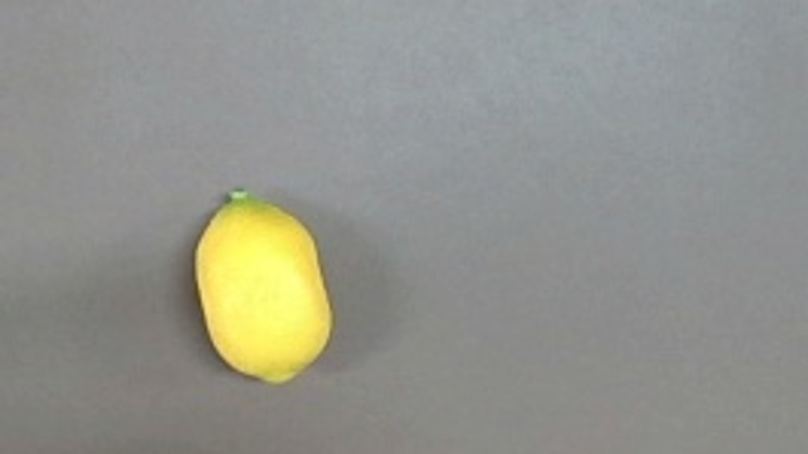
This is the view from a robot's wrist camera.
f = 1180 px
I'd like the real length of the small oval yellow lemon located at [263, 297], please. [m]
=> roughly 0.092 m
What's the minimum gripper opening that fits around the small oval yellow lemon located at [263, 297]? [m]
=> roughly 0.056 m
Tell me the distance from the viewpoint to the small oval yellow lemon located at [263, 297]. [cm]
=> roughly 53.9 cm
